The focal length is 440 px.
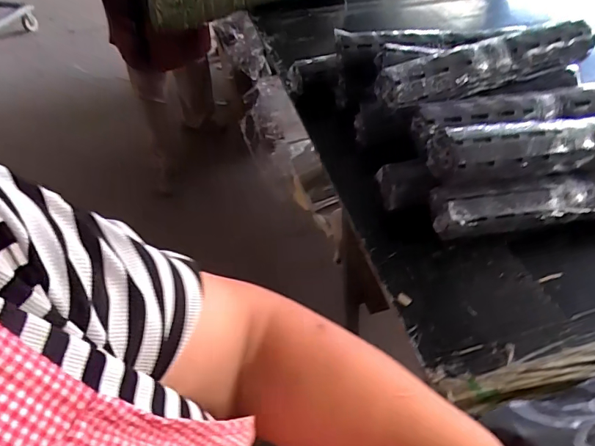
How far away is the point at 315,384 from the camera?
308 millimetres

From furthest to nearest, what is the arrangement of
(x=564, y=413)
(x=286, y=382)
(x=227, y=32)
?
(x=227, y=32) > (x=564, y=413) > (x=286, y=382)

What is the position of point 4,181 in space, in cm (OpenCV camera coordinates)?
(-14.2, -2.0, 22.6)

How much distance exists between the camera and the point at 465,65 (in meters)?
0.737

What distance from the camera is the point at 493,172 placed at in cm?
62.0

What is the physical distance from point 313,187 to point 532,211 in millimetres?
912

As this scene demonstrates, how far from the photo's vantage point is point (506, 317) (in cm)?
56.7

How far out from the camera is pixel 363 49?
843 millimetres

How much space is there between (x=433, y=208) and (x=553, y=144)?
19.7 centimetres

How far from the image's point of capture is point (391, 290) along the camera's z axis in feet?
2.003

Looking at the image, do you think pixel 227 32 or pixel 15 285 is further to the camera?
pixel 227 32

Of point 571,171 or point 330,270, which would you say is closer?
point 571,171

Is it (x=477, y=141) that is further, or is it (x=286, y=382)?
(x=477, y=141)

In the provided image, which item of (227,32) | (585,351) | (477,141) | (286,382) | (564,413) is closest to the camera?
(286,382)

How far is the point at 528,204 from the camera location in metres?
0.624

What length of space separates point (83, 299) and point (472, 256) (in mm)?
545

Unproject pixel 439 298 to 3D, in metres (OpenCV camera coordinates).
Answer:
(0.196, 0.105, 0.590)

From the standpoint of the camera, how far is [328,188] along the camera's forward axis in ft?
4.796

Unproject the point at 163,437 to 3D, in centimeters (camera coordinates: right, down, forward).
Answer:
(-6.4, 10.4, 21.9)

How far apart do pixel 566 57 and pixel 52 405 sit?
0.917 m

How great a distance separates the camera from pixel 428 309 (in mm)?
582

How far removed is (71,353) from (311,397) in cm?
16.6

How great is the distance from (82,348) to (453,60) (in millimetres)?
735
